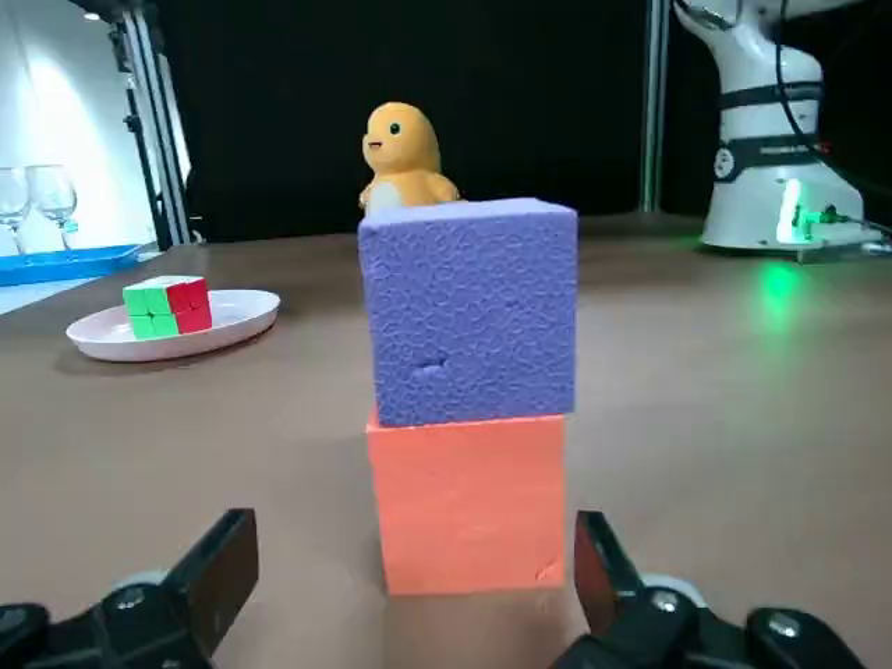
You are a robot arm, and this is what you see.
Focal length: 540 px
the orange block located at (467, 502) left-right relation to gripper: Right.
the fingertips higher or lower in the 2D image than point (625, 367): Lower.
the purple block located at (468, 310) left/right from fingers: Right by 14mm.
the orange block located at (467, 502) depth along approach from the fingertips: 15mm.
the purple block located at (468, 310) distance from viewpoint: 152mm.
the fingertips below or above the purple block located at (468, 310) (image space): Below.
